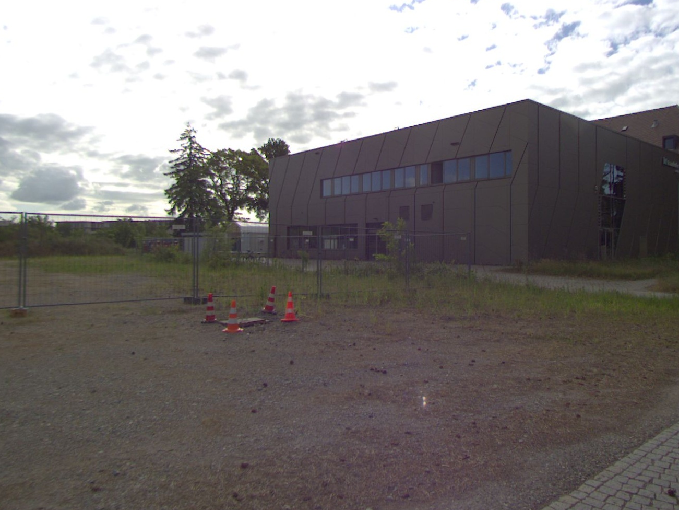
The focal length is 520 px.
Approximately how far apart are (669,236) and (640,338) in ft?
150

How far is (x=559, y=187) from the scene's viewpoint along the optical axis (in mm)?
33336

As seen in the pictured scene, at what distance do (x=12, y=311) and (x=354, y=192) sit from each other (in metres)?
34.7

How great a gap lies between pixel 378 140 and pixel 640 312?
102ft

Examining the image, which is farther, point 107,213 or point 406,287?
point 406,287

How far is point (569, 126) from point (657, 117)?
41.2 metres

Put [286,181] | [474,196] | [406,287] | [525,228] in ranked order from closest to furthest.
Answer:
1. [406,287]
2. [525,228]
3. [474,196]
4. [286,181]

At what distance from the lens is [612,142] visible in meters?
38.3

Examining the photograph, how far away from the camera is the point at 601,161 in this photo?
122 feet

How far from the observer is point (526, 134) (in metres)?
31.0

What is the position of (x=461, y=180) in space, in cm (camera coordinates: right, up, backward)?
(833, 485, -3483)

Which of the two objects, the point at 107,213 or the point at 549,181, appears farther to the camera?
the point at 549,181

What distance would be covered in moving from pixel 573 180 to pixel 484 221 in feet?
23.1

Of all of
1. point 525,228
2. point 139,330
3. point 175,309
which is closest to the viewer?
point 139,330

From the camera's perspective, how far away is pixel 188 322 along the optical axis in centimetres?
949

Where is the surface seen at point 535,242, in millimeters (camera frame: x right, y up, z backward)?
(12069, 747, -31494)

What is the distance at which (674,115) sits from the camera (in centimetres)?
6413

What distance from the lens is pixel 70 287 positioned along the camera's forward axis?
1658 cm

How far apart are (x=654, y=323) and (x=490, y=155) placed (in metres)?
27.1

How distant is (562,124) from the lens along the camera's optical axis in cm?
3328

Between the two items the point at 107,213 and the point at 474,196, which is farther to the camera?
the point at 474,196

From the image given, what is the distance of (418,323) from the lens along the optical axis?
9.58 m

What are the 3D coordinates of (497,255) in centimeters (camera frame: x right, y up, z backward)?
(1009, -2, -3270)
